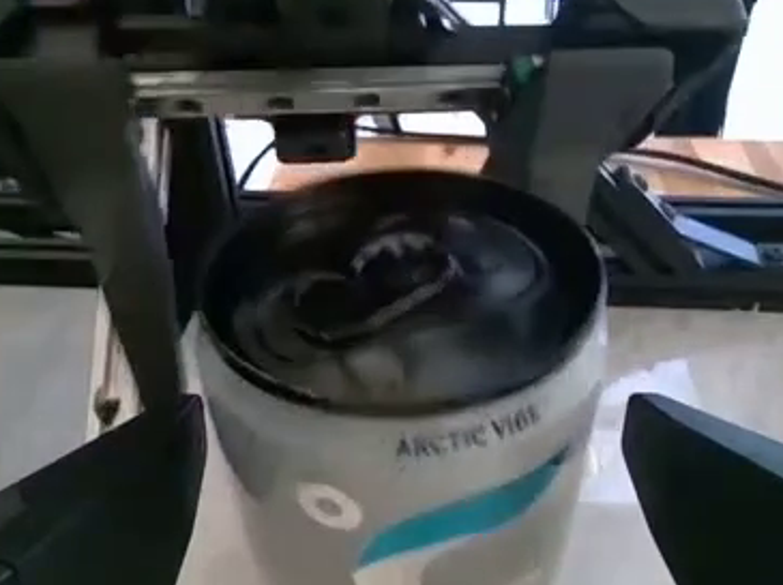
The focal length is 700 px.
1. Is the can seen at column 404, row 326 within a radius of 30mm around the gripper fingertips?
yes
